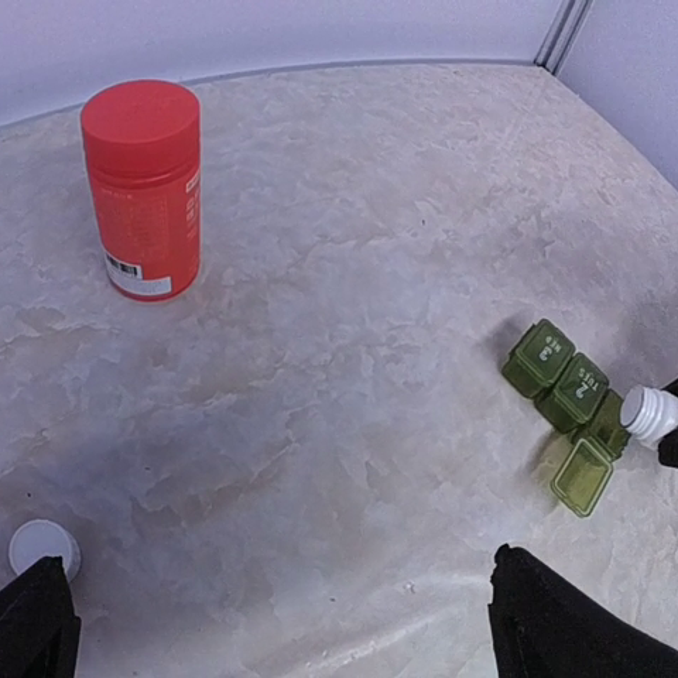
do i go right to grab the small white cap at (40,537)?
No.

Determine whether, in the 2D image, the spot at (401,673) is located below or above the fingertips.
Below.

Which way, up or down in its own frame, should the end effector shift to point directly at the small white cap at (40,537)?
down

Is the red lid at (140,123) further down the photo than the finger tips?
No.

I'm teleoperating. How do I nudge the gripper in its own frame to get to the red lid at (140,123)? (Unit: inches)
2.2 to the left; 3.3 up; 5.6 forward

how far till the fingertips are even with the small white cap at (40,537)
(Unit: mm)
66

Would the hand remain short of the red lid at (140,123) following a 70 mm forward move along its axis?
Yes.

